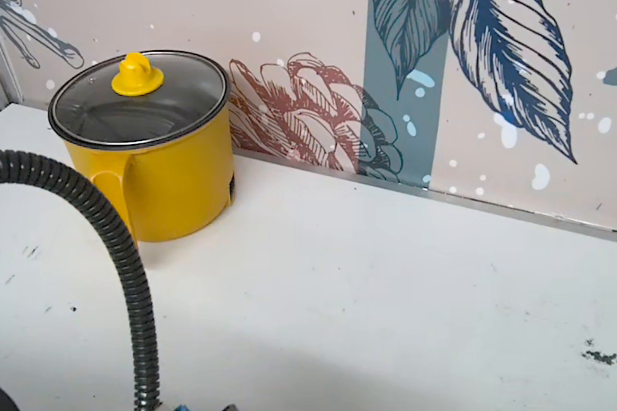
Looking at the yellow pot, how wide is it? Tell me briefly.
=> About 150 millimetres across.
